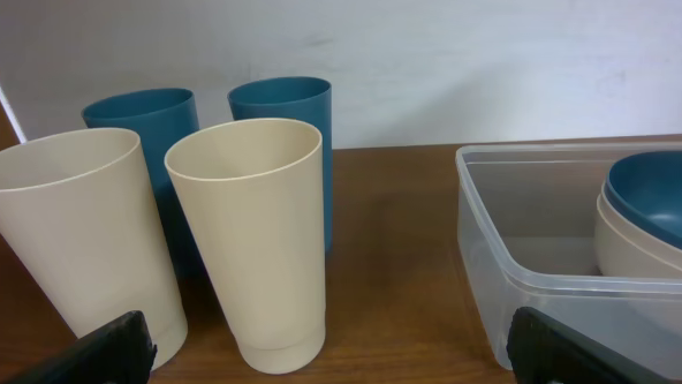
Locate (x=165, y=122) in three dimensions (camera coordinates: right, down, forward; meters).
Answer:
(-0.137, -0.054, 0.288)

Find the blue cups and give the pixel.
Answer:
[303,99]

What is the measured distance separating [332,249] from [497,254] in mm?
196

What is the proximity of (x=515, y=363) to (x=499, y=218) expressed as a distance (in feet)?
1.04

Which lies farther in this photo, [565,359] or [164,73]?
[164,73]

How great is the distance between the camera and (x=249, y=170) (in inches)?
10.43

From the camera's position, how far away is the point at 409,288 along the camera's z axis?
1.120 feet

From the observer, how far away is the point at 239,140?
25.5 cm

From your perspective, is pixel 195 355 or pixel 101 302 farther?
pixel 195 355

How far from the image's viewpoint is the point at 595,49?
0.56 metres

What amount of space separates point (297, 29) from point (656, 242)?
485 mm

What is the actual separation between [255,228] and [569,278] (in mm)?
176

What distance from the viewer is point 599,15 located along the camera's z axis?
1.753ft

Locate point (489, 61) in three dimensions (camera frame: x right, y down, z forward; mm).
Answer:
(222, -195, 566)

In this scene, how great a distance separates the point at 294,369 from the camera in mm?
272

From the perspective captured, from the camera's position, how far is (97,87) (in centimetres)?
58.6

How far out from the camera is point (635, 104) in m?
0.59

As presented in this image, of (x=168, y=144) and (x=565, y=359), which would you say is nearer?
(x=565, y=359)
